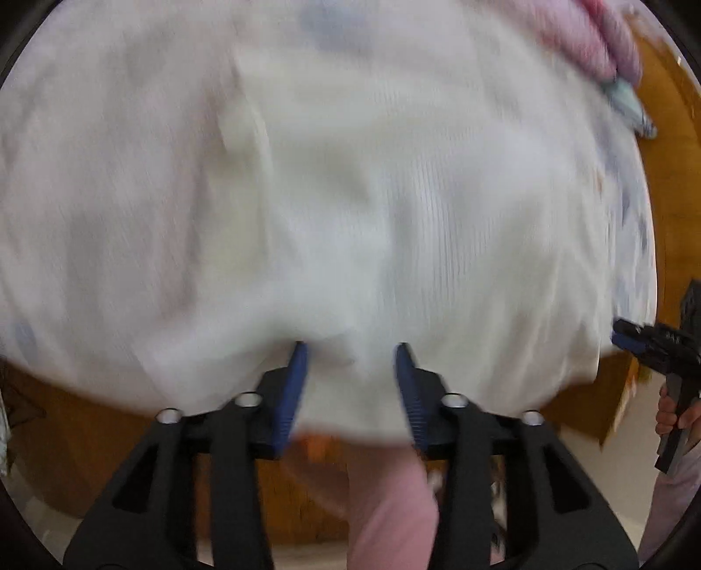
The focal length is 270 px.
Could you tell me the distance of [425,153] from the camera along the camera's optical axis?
0.16 metres

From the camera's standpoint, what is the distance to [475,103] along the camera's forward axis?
170mm

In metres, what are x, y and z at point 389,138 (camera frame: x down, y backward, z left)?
(-0.092, -0.152, -0.024)

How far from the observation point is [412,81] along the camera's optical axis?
158 mm

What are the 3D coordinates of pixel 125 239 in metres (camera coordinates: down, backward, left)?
(-0.029, -0.128, 0.148)

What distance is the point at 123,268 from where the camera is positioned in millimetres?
130

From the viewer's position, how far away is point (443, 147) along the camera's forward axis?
0.16 m

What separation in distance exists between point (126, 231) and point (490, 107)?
0.30 metres

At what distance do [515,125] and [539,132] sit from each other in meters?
0.04

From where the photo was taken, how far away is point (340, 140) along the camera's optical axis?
0.476ft

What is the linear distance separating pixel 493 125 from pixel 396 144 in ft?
0.34

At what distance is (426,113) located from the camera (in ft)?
0.52

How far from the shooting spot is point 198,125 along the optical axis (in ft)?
0.43

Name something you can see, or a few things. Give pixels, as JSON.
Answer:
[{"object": "brown wooden table", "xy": [675, 184]}, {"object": "big white cloth", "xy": [350, 197]}]
